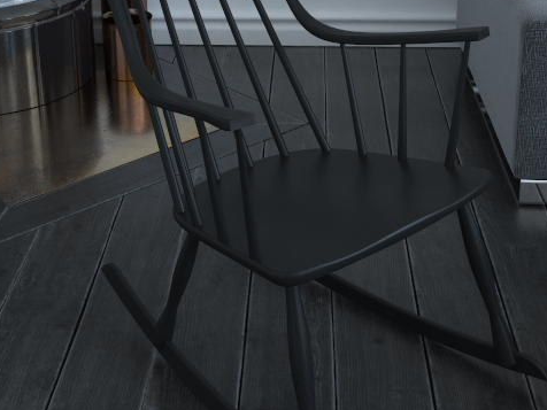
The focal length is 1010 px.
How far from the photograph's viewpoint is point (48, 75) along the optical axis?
308 cm

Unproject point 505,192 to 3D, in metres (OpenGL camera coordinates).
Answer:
(0.57, 0.04, -2.65)

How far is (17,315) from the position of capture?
7.05 feet

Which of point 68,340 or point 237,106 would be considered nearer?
point 68,340

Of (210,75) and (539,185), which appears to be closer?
(539,185)

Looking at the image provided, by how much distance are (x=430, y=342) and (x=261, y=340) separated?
1.07ft

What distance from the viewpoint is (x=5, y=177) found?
268 centimetres

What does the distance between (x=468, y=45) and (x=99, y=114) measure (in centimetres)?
150

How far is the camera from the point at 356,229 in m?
1.70

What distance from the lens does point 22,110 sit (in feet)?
10.1

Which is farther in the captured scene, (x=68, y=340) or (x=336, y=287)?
(x=336, y=287)

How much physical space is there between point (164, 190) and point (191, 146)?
0.26 m

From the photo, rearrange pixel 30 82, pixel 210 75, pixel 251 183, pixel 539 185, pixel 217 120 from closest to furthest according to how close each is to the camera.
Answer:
pixel 217 120, pixel 251 183, pixel 539 185, pixel 30 82, pixel 210 75

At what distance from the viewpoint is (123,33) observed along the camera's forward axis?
1771mm

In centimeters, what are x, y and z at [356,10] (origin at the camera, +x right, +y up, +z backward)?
(30, 67, -353)

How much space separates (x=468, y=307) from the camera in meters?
2.21

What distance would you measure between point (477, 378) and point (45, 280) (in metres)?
0.92

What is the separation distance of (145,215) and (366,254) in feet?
3.25

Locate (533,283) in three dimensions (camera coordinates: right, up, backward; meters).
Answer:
(0.55, -0.15, -2.29)

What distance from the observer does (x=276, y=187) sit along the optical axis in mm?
1907

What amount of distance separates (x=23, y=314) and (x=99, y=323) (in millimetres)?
165

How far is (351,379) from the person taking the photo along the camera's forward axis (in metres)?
2.00

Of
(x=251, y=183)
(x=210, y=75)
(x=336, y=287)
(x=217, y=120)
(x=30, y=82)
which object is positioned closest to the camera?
(x=217, y=120)
